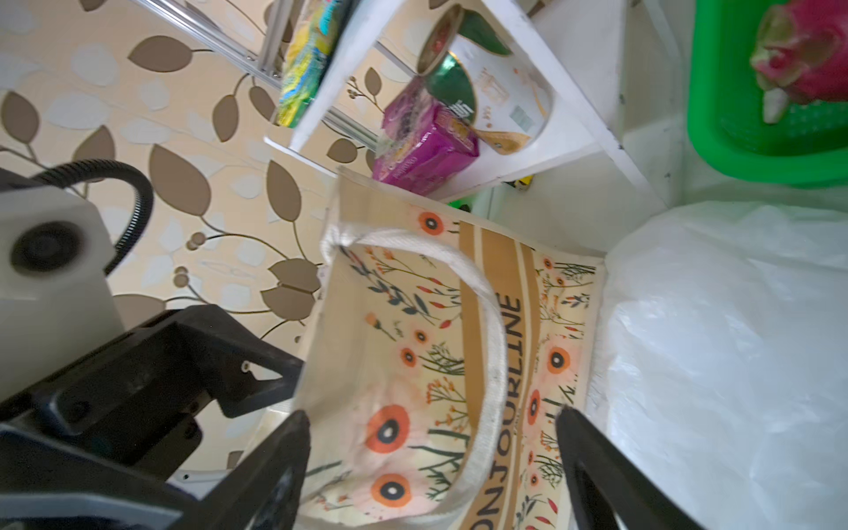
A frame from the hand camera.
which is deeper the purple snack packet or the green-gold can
purple snack packet
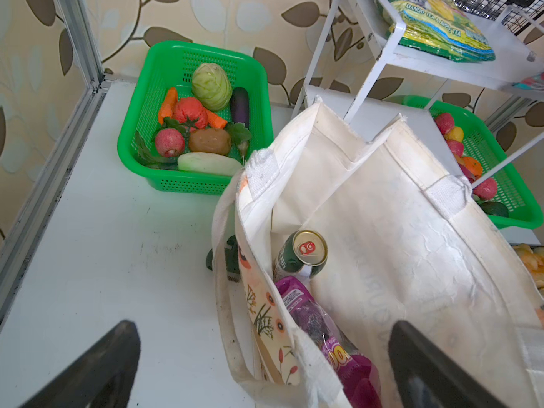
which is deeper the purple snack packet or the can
can
